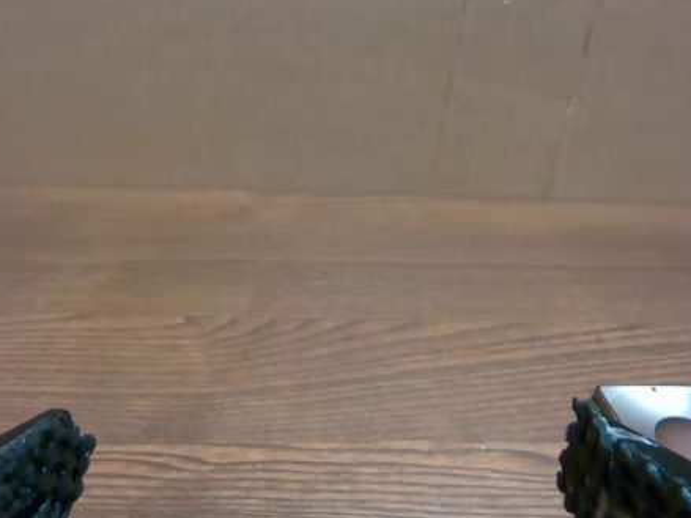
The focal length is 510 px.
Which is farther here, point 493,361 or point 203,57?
point 203,57

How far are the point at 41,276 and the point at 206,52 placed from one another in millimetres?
284

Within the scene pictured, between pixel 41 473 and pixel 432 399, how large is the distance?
11.10 inches

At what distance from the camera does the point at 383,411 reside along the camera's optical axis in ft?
1.063

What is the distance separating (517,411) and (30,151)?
580 millimetres

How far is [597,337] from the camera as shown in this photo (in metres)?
0.408

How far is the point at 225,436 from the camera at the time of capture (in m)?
0.298

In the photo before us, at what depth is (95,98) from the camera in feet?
1.815

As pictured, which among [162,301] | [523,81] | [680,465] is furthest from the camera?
[523,81]

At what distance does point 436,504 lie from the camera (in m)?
0.271

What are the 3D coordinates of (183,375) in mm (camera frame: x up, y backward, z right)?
(-78, -339, -109)

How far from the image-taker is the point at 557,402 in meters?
0.343

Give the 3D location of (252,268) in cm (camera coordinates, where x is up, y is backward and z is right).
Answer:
(-0.8, -46.3, -8.5)

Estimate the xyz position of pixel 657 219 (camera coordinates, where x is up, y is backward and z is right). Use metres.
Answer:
(0.047, -0.615, 0.370)

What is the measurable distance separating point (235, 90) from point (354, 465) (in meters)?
0.426

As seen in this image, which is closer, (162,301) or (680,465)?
(680,465)

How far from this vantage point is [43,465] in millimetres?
82

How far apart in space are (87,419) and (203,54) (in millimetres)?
396

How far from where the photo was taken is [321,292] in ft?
1.434

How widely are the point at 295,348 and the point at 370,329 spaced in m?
0.062

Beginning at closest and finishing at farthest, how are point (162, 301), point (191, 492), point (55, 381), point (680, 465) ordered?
point (680, 465), point (191, 492), point (55, 381), point (162, 301)

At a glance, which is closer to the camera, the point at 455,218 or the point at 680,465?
the point at 680,465

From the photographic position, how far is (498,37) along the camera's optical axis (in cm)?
55.4
